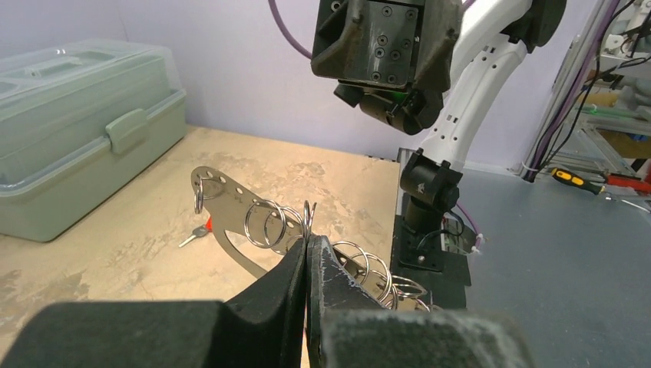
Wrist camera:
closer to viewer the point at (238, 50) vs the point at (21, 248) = The point at (21, 248).
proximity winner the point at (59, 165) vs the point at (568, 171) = The point at (59, 165).
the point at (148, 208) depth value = 59.0 centimetres.
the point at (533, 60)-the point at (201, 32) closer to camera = The point at (533, 60).
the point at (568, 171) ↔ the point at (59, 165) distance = 100.0 centimetres.
